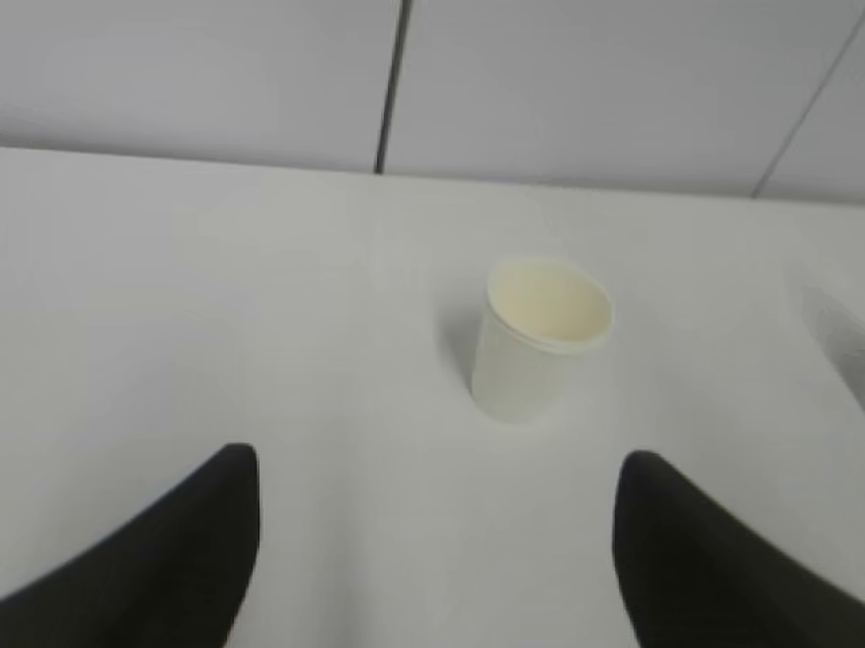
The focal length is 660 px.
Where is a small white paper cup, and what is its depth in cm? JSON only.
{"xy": [548, 313], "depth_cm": 40.8}
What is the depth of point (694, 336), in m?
0.498
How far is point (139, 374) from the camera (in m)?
0.384
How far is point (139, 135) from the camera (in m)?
0.548
